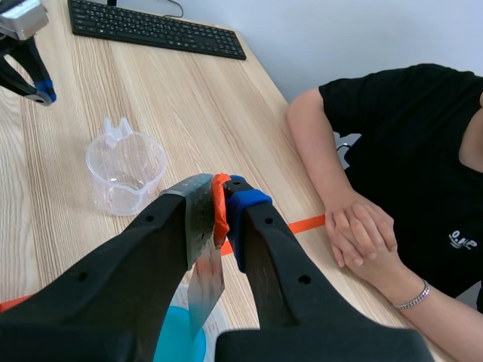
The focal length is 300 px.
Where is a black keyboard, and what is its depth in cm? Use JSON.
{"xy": [93, 19], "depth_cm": 62.8}
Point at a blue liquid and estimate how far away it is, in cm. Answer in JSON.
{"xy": [176, 346], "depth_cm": 32.1}
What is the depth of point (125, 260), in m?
0.069
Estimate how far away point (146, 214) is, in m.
0.091
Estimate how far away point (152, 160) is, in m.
0.410
